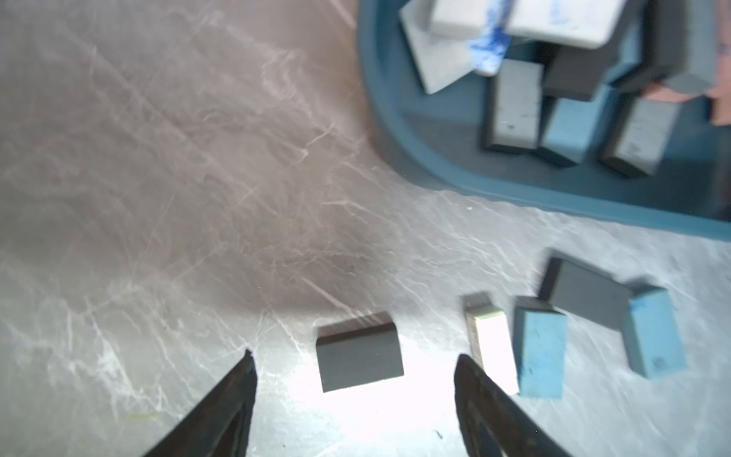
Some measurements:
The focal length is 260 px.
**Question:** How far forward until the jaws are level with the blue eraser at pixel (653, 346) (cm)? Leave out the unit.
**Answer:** 3.7

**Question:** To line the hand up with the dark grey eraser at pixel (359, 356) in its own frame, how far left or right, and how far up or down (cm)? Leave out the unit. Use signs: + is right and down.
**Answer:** (+0.1, +3.6)

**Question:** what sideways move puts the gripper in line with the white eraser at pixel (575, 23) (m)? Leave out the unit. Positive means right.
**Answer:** +0.101

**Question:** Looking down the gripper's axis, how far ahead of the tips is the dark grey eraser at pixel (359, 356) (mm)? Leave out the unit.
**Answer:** 32

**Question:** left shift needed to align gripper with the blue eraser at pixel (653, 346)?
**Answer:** nope

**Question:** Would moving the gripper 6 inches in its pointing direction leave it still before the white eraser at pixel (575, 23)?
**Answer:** nope

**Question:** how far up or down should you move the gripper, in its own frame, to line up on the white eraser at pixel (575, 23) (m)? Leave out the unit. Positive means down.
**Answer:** -0.113

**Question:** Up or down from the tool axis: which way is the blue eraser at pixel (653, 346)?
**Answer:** down

